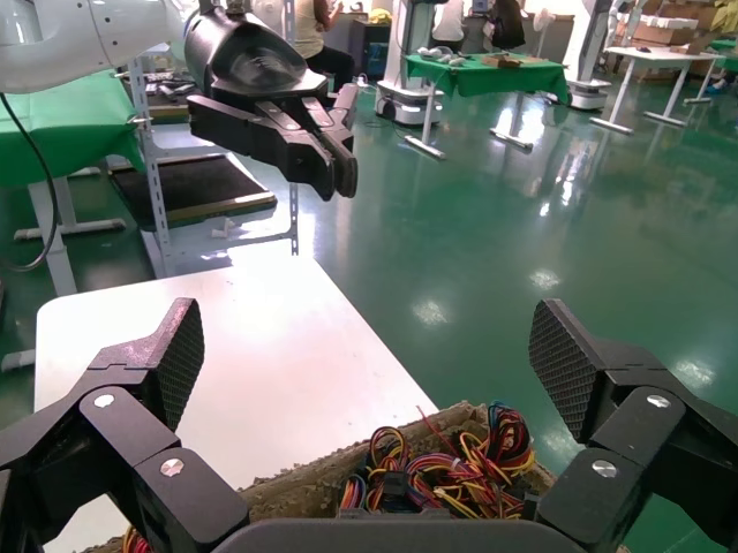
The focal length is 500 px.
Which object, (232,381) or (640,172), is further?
(640,172)

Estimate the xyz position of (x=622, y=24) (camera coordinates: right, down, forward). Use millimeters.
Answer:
(2520, -2522, 5215)

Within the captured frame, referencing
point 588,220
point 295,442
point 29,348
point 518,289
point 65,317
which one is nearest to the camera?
point 295,442

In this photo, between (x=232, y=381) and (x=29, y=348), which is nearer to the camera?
(x=232, y=381)

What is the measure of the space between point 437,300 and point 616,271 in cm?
94.9

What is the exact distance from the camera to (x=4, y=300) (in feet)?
6.71

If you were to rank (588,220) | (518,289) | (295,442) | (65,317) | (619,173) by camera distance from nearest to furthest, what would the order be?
(295,442) → (65,317) → (518,289) → (588,220) → (619,173)

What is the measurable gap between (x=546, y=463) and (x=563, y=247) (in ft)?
4.66

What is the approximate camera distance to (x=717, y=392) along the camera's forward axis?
1854 millimetres

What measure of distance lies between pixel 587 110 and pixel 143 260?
4457 millimetres

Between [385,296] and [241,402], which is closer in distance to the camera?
[241,402]

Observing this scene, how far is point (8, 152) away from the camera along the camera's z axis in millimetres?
1286

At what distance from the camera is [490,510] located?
1.174ft

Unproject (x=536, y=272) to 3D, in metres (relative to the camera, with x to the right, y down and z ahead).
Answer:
(0.792, -0.018, 2.456)

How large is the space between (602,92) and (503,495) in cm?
551.1

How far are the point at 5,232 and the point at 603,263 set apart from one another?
3101 mm

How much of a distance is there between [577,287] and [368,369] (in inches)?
71.04

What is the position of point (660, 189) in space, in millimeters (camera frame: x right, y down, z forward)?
(1891, -568, 3412)

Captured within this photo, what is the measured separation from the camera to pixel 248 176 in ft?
6.30

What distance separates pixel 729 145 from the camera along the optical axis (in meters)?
4.28

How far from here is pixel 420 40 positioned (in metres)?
4.33

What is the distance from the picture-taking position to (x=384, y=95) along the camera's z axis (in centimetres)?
440.2

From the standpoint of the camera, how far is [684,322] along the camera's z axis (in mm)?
2198
